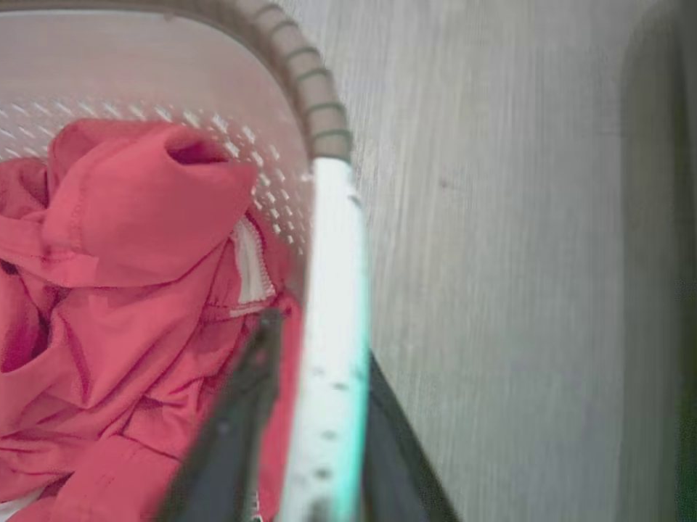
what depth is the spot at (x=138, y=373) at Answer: Approx. 16.7 cm
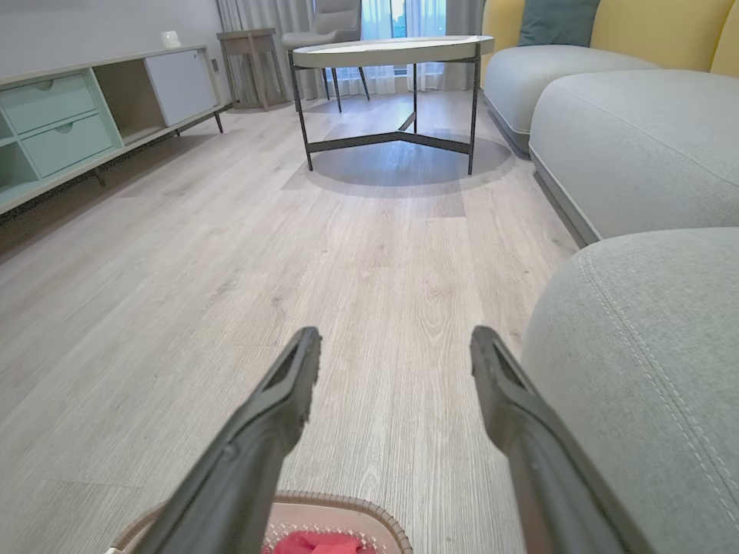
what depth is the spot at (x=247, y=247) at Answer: Approx. 119.6 cm
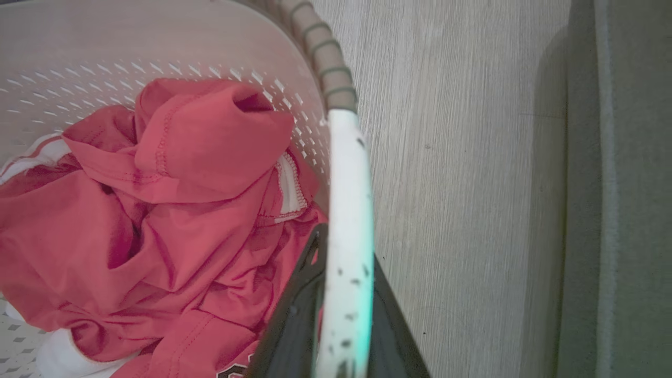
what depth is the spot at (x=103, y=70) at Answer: Approx. 16.0 cm
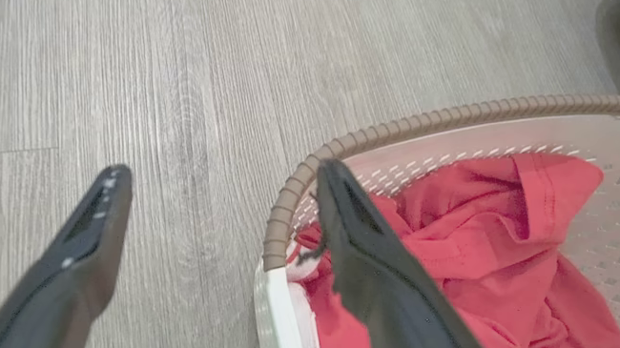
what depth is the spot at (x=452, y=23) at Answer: Approx. 50.3 cm
